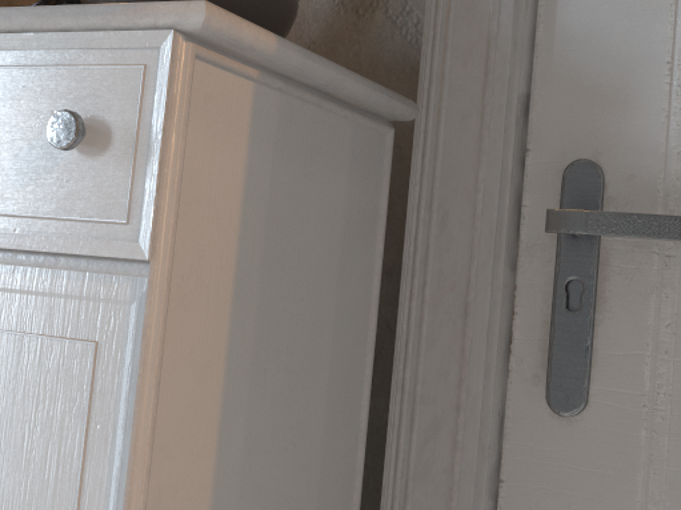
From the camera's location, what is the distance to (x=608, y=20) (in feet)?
3.48

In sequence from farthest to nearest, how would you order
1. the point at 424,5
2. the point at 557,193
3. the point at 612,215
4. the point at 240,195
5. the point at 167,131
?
the point at 424,5 > the point at 557,193 > the point at 612,215 > the point at 240,195 > the point at 167,131

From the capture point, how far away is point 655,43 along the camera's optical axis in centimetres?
104

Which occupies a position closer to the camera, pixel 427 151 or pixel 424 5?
pixel 427 151

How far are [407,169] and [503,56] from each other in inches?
6.3

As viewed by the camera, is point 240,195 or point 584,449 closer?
point 240,195

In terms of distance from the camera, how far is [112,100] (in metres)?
0.81

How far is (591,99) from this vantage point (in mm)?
1065

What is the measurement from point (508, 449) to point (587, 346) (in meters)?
0.12

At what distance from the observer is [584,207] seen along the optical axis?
1.05m

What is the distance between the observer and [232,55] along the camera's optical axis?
85 centimetres

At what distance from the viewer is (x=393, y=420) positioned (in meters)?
1.09

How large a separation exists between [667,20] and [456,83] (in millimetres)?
197

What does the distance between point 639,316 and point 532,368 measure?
11 centimetres

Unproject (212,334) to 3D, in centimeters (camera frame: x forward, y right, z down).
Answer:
(84, -9, 6)

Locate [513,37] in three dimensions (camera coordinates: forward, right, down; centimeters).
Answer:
(108, 16, -20)

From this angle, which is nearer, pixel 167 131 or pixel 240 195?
pixel 167 131

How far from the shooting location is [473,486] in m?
1.05

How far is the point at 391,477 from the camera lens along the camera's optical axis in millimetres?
1086

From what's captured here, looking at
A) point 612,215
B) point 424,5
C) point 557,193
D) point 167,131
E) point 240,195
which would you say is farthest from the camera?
point 424,5

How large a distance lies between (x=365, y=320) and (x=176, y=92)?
349 mm

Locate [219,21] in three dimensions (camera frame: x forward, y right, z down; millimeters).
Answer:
(785, -81, -156)

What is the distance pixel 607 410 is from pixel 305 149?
0.35 m
